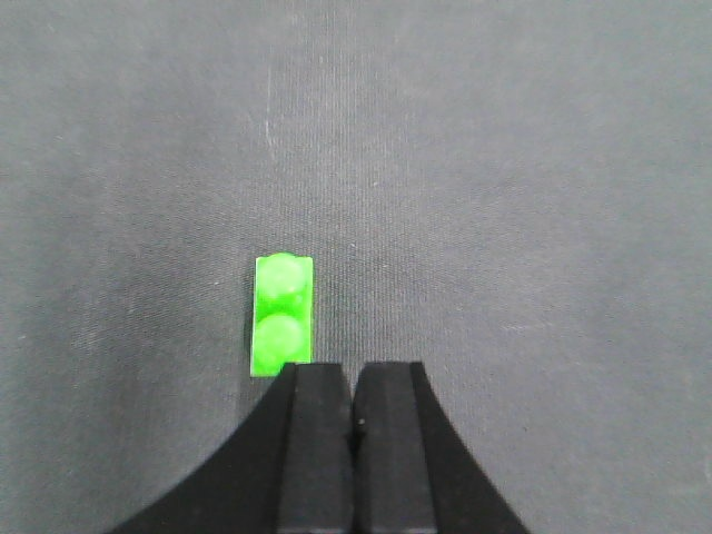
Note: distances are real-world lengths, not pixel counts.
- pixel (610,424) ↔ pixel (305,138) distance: 24.6 centimetres
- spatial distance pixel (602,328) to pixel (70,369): 30.7 centimetres
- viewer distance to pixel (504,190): 34.7 centimetres
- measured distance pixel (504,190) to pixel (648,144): 10.3 centimetres
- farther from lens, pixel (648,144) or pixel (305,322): pixel (648,144)
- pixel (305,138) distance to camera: 35.4 centimetres
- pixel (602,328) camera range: 32.4 centimetres
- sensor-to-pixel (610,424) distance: 30.8 centimetres
